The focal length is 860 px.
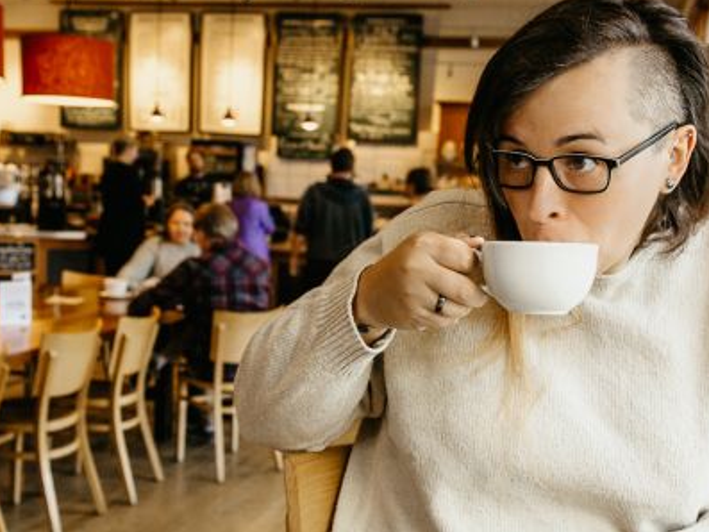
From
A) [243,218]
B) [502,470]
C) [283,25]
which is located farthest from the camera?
[283,25]

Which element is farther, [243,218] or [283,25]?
[283,25]

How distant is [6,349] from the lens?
3.29 m

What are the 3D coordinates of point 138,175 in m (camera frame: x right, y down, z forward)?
(-1.76, -0.74, 7.13)

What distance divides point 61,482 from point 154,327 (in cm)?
87

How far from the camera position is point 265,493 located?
13.0 feet

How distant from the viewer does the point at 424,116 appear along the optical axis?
989 centimetres

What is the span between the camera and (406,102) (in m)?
9.70

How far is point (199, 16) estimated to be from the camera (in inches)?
392

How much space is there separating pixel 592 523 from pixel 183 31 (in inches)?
381

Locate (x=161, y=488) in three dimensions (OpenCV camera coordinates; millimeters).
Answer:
(-893, 1032, 3995)

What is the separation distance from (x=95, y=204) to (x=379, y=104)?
342cm

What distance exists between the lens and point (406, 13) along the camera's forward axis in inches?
380

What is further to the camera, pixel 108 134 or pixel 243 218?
pixel 108 134

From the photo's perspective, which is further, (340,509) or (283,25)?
(283,25)

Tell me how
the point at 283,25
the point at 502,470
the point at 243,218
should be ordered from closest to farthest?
the point at 502,470 < the point at 243,218 < the point at 283,25

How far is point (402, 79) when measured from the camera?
969 centimetres

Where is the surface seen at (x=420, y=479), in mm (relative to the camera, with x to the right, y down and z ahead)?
(84, 271, 1083)

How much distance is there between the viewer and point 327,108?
9.80 meters

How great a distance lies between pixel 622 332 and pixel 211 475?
3.42 m

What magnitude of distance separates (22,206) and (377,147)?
3.94 metres

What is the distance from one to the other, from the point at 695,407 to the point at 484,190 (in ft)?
1.25

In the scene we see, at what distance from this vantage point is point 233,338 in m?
4.16
